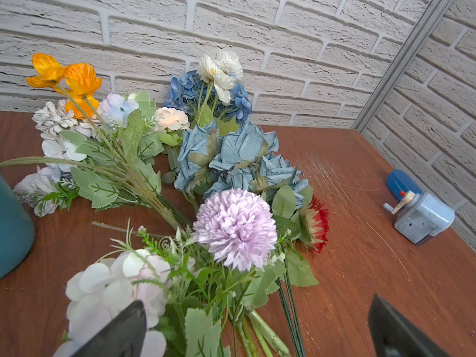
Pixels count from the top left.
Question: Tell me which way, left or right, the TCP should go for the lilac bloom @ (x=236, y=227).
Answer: Left

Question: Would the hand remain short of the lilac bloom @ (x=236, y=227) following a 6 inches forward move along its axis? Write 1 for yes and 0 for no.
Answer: 0

